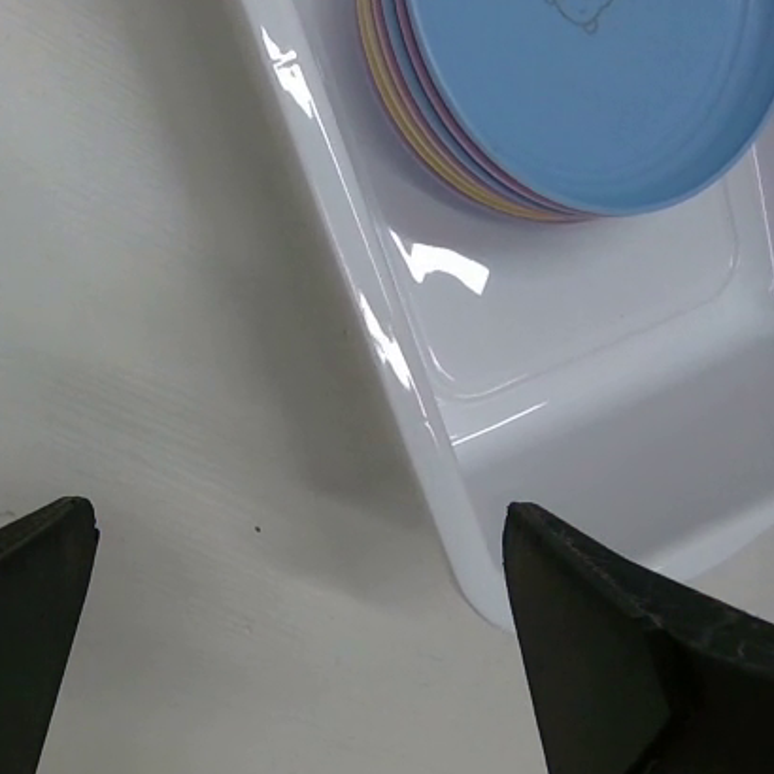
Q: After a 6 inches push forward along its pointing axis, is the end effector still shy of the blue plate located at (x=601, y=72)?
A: yes
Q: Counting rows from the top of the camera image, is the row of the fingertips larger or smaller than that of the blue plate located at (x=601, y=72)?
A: The row number is larger for the fingertips.
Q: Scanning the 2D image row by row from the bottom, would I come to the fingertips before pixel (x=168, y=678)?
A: No.
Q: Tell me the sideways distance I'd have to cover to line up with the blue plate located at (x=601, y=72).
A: Probably 4.9 inches to the right.
